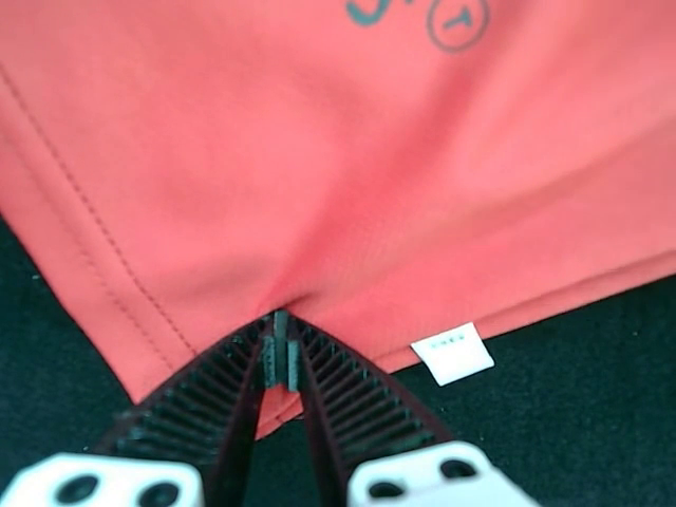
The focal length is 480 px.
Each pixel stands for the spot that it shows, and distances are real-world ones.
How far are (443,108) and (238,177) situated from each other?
54 millimetres

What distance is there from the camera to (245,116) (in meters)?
0.118

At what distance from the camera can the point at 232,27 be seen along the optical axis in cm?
11.0

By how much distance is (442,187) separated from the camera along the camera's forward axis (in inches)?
4.91

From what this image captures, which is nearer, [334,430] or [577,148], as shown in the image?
[334,430]

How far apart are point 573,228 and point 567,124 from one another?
2.9cm

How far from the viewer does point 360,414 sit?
89 mm

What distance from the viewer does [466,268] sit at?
0.135m

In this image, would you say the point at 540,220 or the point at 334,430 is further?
the point at 540,220

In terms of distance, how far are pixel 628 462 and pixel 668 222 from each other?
3.20 inches

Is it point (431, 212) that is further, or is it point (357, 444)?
point (431, 212)

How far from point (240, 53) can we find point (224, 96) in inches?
0.42

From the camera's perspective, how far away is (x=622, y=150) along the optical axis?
0.130 m

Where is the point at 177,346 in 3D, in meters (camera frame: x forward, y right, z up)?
(0.129, -0.040, -0.027)

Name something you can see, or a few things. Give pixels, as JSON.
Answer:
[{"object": "white tag", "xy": [453, 354]}]

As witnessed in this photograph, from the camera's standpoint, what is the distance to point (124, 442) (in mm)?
79

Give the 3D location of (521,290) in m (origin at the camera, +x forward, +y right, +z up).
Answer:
(0.136, 0.055, -0.012)

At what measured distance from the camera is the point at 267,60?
11.3 cm
